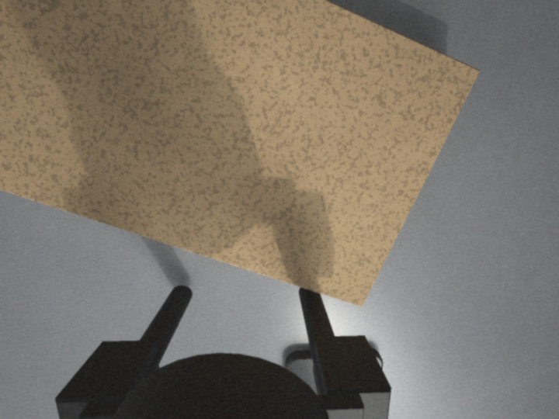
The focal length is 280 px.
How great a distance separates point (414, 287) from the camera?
19.5 centimetres

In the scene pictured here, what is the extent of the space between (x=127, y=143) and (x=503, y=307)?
266 mm

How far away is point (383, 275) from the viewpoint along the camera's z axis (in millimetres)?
192

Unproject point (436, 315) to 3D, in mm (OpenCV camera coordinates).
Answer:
(113, 76, 201)

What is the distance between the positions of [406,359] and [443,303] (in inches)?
2.04

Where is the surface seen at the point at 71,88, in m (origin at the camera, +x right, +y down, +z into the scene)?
(-0.097, -0.057, 0.131)

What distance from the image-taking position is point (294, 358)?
198 mm

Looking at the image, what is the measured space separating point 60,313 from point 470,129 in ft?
0.958

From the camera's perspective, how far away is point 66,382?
20.5cm

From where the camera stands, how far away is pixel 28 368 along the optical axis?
20.1cm

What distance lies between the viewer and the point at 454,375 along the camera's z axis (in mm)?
215

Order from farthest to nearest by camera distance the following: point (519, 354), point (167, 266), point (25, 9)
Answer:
point (519, 354), point (167, 266), point (25, 9)

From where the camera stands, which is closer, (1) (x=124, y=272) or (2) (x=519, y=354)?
(1) (x=124, y=272)

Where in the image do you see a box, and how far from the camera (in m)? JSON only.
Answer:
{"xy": [227, 127], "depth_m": 0.137}

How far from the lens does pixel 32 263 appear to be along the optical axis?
0.181 metres

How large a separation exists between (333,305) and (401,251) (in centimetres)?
6.0

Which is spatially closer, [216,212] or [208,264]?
[216,212]

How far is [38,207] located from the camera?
0.566 feet
